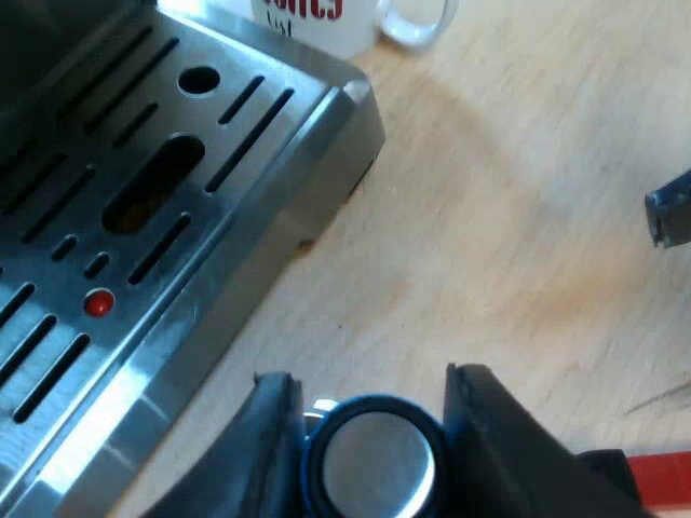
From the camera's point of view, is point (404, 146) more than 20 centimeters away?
yes
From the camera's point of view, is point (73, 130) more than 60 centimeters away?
no
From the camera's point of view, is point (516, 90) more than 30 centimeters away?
yes
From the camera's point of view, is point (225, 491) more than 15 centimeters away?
no
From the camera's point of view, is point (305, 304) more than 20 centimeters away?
yes
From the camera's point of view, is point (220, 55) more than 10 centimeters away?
yes
